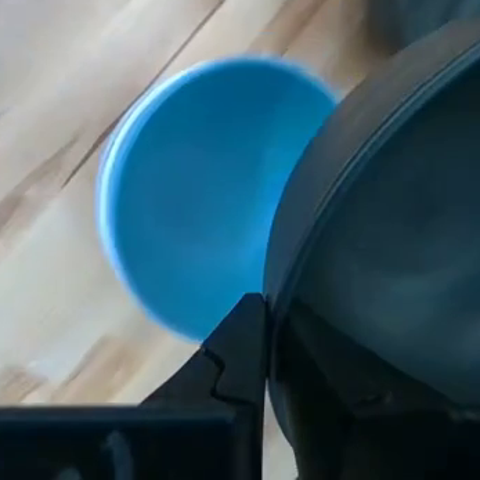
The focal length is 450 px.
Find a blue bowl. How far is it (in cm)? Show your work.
Position in the image: (215, 133)
Edges: (147, 308), (248, 57)
Apparent span = √((248 - 147)² + (308 - 57)²) = 271 px
Actual span ≈ 16.4 cm
Depth = focal length × actual span / apparent span = 450 × 16.4 / 271 = 27.2 cm
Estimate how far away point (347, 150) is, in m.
0.089
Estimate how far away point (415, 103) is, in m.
0.079
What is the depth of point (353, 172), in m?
0.083
